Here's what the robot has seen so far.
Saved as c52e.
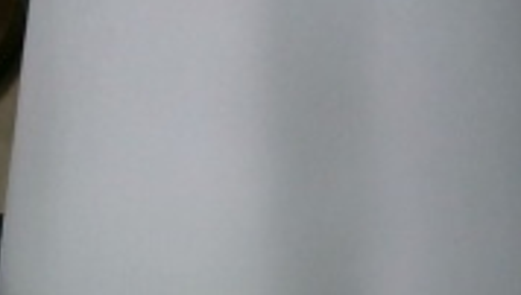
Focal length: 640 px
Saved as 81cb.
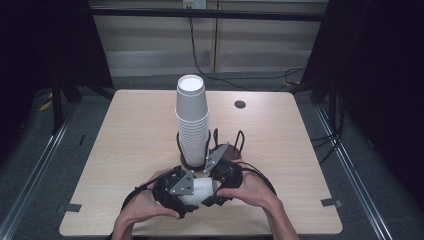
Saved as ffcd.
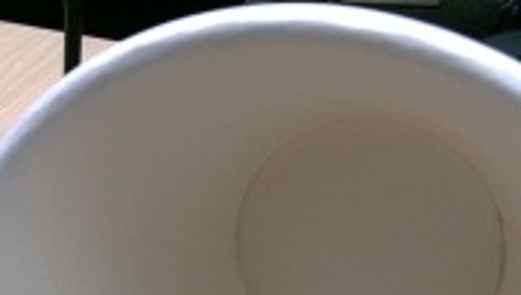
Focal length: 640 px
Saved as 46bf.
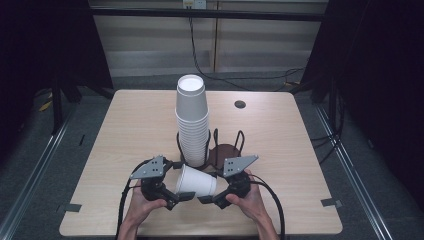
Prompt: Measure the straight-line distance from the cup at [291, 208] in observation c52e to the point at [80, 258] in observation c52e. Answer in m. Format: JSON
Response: {"result_m": 0.020}

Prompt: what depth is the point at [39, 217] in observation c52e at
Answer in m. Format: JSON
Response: {"result_m": 0.060}

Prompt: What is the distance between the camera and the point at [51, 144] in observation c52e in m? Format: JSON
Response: {"result_m": 0.061}

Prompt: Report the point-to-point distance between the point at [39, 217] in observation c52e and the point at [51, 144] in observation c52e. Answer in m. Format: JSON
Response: {"result_m": 0.007}

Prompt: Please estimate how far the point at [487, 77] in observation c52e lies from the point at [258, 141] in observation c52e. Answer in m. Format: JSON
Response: {"result_m": 0.022}

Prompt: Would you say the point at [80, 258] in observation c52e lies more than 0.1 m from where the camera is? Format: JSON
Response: {"result": false}

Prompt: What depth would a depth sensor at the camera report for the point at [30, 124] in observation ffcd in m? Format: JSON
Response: {"result_m": 0.059}

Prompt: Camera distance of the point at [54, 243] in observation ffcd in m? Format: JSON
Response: {"result_m": 0.069}

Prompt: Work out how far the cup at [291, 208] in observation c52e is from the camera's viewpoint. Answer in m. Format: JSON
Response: {"result_m": 0.052}

